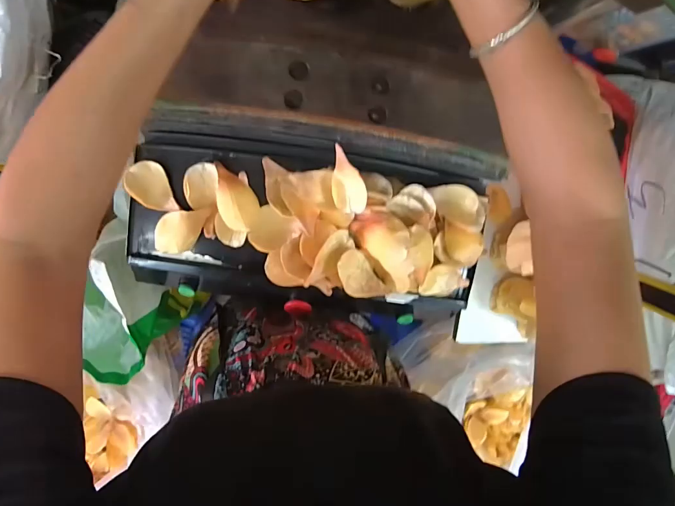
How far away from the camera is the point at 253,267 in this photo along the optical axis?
550mm

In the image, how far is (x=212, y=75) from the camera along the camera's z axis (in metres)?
0.357

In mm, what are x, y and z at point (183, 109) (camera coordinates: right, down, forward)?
(-164, -160, 395)

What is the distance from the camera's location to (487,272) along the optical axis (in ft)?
2.061

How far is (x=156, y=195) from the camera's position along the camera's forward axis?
0.489m

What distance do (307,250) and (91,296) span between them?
38.2cm

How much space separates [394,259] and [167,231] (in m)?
0.298

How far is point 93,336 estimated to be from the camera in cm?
57.5

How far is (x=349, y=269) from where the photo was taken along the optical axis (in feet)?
1.698

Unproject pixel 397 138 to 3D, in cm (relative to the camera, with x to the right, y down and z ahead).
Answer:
(7.1, -12.9, 44.0)

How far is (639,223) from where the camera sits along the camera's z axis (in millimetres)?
510

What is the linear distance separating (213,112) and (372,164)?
0.684 feet

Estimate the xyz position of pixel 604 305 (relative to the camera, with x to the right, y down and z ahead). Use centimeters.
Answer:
(15.1, 2.8, 18.6)

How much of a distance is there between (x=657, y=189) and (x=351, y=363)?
53.3 centimetres

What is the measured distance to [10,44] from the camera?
25.8 centimetres

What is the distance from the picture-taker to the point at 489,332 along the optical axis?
649mm
